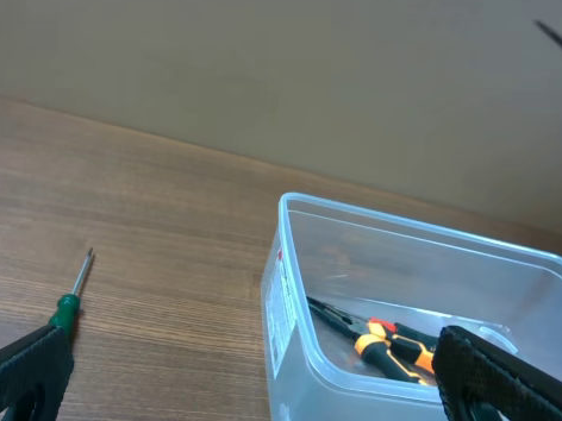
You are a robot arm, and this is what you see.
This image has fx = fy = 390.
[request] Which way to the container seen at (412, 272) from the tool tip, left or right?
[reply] right
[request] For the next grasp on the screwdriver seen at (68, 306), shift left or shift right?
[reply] left
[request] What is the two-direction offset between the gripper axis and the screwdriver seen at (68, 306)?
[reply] left 0.133 meters, down 0.112 meters
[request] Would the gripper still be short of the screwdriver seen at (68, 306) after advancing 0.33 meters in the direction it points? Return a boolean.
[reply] false
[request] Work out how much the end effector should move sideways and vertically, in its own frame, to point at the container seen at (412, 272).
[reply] right 0.157 meters, down 0.155 meters
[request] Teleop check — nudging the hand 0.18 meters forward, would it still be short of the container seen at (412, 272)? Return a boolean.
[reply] true
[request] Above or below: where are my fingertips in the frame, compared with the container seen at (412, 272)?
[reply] below
